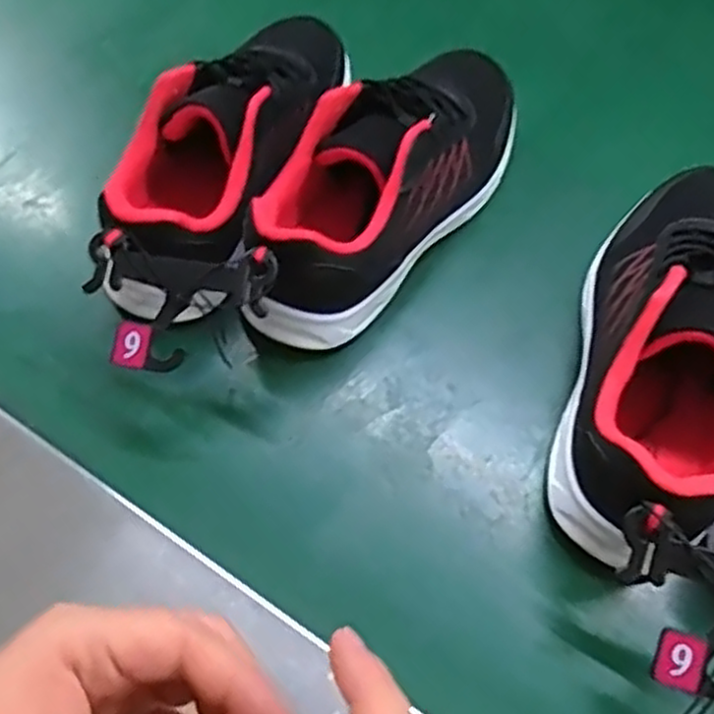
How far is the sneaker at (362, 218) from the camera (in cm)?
47.7
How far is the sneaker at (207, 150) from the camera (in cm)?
48.3
